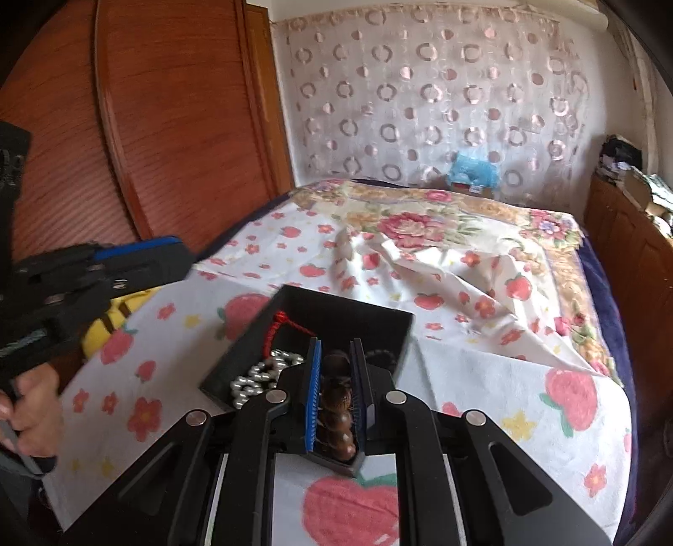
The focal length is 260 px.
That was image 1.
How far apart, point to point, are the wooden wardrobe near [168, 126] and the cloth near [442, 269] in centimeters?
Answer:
103.2 cm
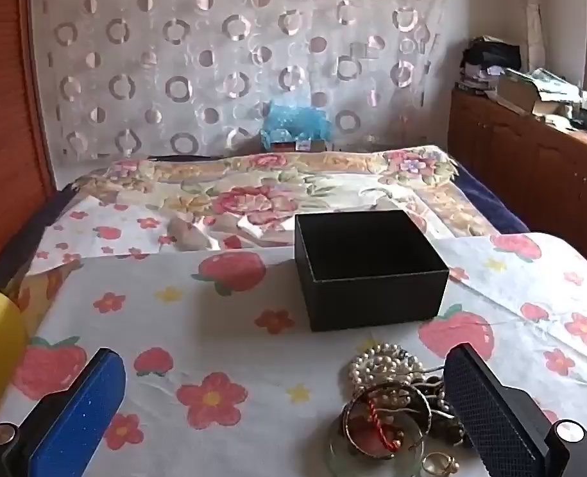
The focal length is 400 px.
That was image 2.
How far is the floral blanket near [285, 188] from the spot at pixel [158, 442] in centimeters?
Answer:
113.4 cm
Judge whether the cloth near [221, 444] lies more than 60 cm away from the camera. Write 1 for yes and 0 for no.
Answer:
0
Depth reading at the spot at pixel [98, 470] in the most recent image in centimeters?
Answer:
21.6 cm
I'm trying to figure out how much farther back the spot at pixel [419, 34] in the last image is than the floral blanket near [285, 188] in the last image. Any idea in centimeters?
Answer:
63.4 cm
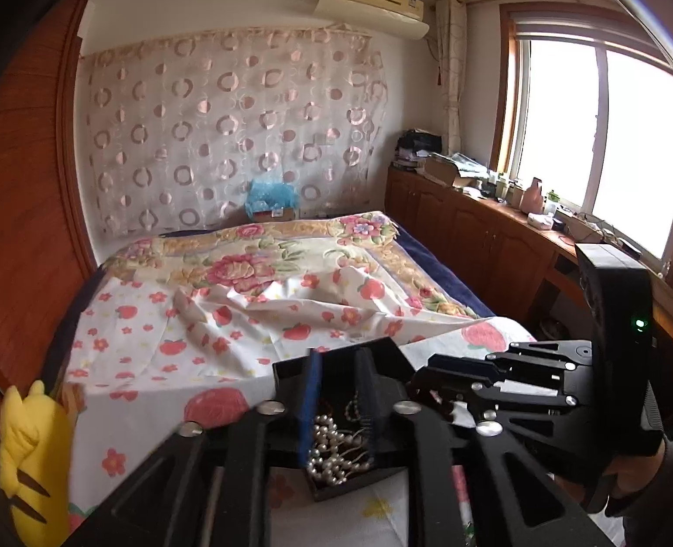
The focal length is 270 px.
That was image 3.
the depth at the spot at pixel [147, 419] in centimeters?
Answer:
20.6 cm
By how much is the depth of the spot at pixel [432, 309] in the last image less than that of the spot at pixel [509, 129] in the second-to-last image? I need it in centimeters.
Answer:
85.4 cm
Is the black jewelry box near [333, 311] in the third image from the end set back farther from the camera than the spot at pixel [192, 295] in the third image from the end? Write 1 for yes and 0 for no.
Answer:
0
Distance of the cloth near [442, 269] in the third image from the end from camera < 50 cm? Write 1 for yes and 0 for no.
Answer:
0
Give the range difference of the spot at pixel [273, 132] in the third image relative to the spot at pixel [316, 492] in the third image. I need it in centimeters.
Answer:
154.8 cm
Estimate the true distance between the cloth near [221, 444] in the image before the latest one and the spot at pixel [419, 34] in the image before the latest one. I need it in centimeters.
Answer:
229.6 cm
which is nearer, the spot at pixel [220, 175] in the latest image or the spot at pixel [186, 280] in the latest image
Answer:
the spot at pixel [186, 280] in the latest image
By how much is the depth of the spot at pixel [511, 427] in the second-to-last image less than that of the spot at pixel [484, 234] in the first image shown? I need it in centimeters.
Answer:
80.1 cm
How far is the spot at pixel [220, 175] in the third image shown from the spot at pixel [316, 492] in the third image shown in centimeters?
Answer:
194.9 cm
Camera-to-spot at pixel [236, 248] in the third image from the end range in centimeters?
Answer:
81.6 cm
